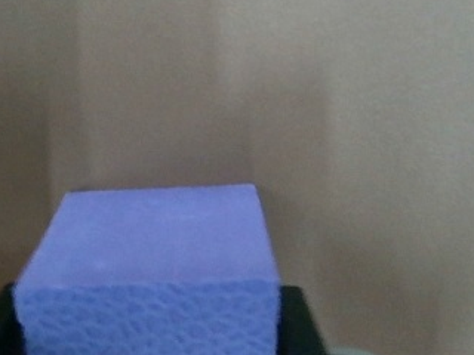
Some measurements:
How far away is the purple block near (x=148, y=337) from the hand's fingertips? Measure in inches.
Approx. 1.6 in
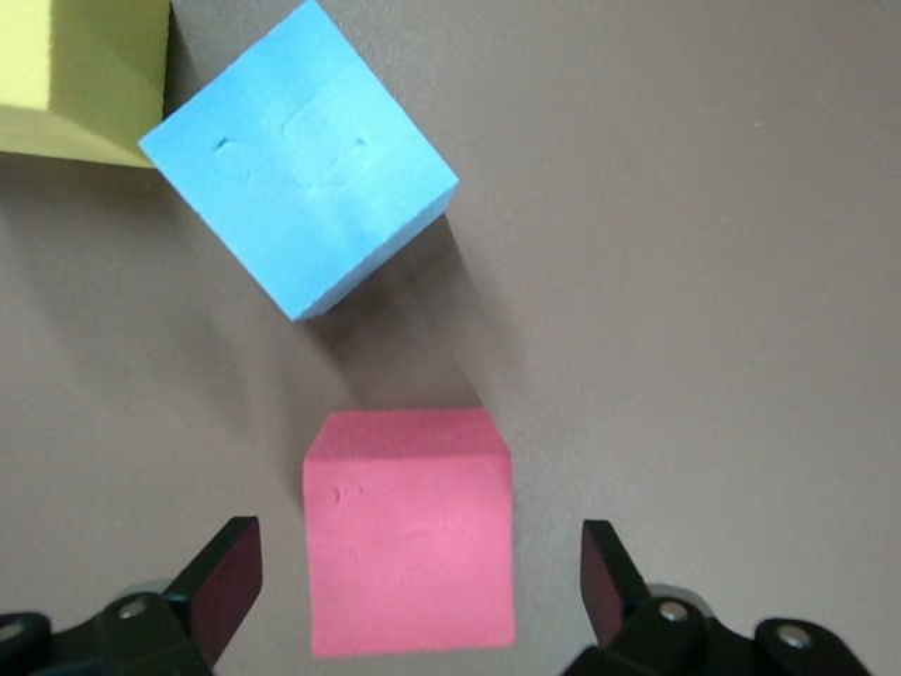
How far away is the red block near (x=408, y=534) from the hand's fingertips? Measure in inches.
Approx. 0.4 in
